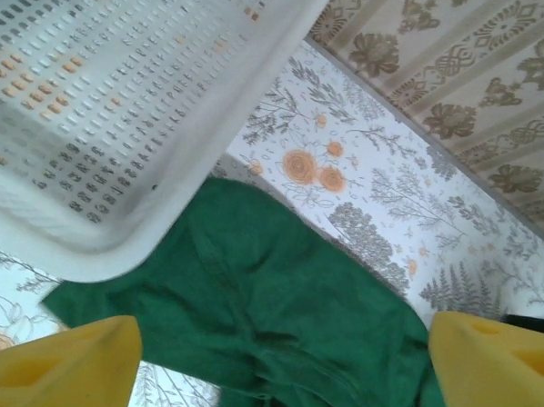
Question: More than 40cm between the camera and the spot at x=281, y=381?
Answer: No

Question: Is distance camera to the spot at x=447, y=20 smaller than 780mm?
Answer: Yes

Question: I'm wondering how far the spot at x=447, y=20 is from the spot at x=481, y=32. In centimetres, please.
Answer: They're about 3.8cm apart.

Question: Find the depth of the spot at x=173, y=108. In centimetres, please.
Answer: 33.7cm or so.

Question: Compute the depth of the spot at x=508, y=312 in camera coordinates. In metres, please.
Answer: About 0.464m from the camera.

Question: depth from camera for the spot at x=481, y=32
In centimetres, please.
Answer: Estimated at 37.0cm.

